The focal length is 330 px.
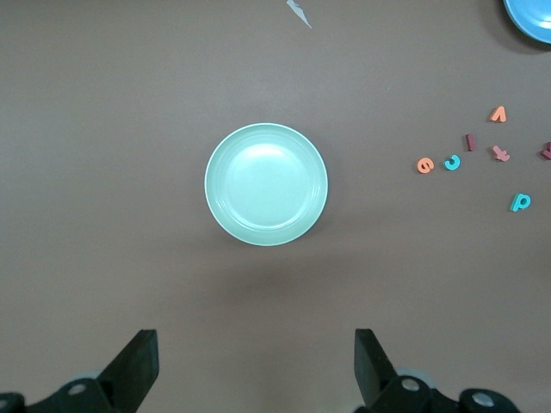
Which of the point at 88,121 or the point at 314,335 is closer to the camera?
the point at 88,121

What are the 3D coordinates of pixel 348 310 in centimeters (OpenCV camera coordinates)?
(12.5, 17.8, 59.2)

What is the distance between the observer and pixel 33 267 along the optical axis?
22.62 inches

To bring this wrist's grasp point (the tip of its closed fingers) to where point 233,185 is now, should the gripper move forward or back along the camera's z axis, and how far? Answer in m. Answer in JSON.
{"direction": "forward", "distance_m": 0.385}

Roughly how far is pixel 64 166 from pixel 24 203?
3.77 inches

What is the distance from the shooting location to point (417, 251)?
1.896 feet

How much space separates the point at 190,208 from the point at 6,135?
0.32 metres

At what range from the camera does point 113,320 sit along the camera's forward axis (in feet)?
1.94

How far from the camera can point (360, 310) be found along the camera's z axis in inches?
23.34

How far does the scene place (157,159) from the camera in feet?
1.80

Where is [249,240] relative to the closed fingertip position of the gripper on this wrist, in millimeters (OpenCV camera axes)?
(-37, -13, 384)

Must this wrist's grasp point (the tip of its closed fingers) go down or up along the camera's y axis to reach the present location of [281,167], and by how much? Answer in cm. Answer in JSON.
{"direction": "up", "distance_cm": 13.2}

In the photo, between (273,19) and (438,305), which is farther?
(438,305)

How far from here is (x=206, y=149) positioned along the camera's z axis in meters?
0.55

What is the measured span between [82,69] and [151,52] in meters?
0.12

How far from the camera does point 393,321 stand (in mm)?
597

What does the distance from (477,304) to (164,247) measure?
0.56 metres

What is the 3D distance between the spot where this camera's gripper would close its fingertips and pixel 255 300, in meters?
0.44

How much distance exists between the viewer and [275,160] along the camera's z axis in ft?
1.79

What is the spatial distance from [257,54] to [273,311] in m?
0.43

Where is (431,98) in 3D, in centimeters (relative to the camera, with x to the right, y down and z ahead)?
(25.0, -18.2, 53.9)

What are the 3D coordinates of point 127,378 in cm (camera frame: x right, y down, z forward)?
(-5.5, 6.1, 12.0)

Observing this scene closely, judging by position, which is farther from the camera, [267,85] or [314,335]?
[314,335]

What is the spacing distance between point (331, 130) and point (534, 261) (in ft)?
1.41

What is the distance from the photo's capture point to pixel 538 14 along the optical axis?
51.6 centimetres
